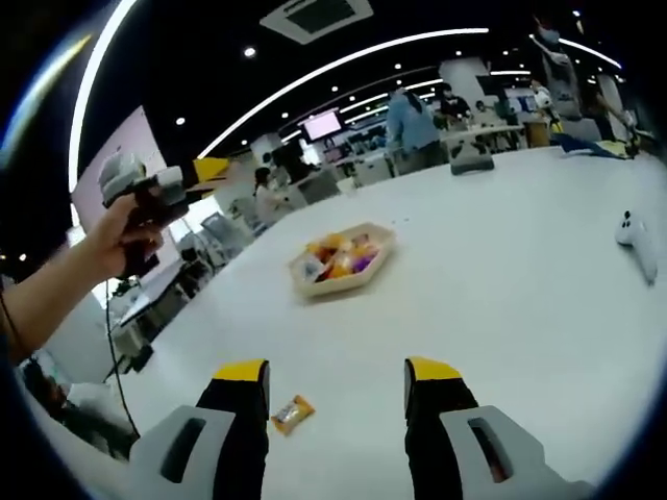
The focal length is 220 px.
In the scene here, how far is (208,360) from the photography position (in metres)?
0.31

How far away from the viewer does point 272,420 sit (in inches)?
6.75

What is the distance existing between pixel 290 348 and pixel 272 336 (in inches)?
1.98

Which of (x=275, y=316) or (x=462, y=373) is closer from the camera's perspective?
(x=462, y=373)

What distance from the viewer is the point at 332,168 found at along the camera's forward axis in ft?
6.85

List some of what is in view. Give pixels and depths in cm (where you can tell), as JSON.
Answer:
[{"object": "white controller", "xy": [638, 238]}, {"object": "tray", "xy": [384, 242]}, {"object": "orange wrapped snack", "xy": [292, 414], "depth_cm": 17.1}]

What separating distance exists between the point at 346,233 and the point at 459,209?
257 mm

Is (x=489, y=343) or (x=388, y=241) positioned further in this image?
(x=388, y=241)

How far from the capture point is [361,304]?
29.8cm

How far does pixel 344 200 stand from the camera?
3.086ft

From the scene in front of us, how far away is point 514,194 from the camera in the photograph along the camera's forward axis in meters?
0.37

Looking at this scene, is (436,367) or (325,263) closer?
(436,367)

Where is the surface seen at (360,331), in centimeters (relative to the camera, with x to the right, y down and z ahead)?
(2.7, 8.9, 25.5)

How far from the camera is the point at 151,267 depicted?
2.322ft

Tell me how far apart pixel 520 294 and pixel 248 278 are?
60.4 centimetres

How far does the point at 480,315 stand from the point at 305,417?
20.7cm

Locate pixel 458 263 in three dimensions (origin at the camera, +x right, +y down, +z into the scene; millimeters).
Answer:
(172, 7, 282)

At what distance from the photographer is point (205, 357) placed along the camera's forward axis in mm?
319
